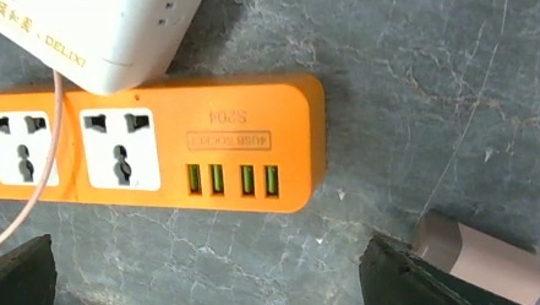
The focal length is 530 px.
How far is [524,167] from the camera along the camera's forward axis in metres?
0.208

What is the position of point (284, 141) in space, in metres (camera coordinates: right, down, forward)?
(0.005, -0.004, 0.194)

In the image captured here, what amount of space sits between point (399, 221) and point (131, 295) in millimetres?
143

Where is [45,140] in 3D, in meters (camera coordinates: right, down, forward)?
(-0.097, -0.005, 0.220)

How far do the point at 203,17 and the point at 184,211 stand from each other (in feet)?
0.292

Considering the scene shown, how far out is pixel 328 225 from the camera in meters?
0.233

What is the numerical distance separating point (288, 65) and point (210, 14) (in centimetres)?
3.9

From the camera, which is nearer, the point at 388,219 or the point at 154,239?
the point at 388,219

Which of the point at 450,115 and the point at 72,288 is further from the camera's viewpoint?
the point at 72,288

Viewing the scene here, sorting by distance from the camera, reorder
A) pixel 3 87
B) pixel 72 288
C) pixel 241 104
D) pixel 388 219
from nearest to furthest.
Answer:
1. pixel 241 104
2. pixel 388 219
3. pixel 3 87
4. pixel 72 288

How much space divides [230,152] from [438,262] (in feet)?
0.283

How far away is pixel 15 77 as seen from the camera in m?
0.252

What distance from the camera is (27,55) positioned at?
0.247 metres

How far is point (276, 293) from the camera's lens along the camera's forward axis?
0.249 m

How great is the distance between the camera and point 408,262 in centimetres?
12.1

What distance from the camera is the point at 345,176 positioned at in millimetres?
226

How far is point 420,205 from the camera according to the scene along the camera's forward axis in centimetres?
22.1

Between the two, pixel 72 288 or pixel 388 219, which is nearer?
pixel 388 219

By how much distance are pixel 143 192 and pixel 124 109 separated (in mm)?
35

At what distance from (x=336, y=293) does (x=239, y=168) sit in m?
0.081

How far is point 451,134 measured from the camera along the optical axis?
21.1 cm

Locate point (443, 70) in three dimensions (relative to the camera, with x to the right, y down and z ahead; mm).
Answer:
(63, -30, 206)

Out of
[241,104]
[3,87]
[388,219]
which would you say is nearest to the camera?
[241,104]
